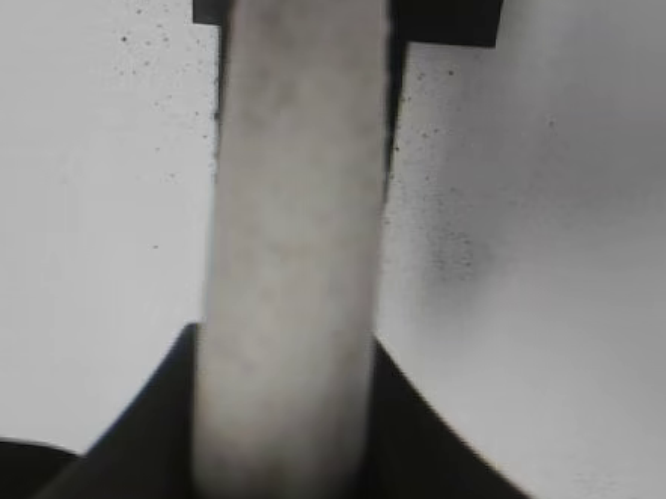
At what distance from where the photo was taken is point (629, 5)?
0.18 m

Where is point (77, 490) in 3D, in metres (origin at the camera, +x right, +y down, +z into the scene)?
(-0.025, 0.024, 0.073)

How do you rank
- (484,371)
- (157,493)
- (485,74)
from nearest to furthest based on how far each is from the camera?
1. (157,493)
2. (485,74)
3. (484,371)

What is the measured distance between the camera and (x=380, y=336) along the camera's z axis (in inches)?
9.44

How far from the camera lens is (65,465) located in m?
0.28

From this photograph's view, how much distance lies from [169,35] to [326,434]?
0.470ft

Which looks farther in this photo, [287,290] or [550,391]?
[550,391]

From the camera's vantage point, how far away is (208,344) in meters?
0.08

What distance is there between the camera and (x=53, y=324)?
24.6cm

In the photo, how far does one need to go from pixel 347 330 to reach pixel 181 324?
0.17 m

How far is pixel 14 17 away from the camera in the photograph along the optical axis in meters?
0.20

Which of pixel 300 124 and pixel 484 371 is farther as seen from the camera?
pixel 484 371

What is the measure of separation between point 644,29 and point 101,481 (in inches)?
6.70

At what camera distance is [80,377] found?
0.841ft

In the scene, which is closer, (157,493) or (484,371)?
(157,493)

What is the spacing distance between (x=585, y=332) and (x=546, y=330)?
11 mm

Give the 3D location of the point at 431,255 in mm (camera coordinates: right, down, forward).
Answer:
(29, 2, 223)

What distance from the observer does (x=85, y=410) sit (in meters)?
0.26

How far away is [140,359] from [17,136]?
0.279 feet

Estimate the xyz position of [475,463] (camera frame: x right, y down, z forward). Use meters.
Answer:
(0.015, 0.023, 0.081)

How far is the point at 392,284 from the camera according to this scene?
0.23m

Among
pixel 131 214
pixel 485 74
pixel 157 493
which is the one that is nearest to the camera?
pixel 157 493

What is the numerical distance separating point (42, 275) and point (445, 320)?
130mm
